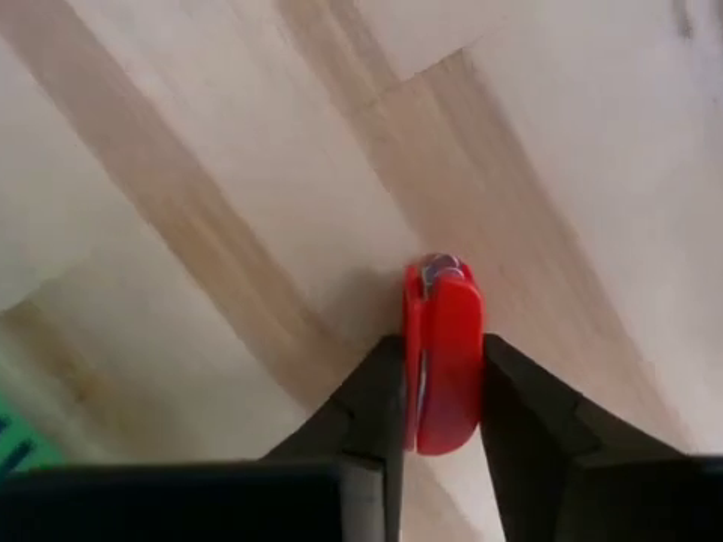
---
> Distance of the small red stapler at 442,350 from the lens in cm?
8.8
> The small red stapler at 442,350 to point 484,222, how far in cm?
2.7
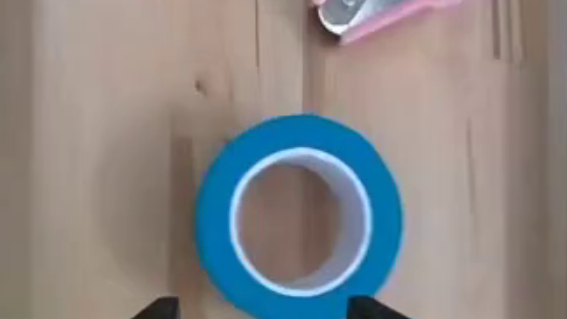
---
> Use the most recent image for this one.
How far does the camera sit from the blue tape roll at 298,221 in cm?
18.7
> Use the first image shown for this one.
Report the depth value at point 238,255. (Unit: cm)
9.7
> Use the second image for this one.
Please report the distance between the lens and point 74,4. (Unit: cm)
17.9
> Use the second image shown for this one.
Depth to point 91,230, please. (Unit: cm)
17.2
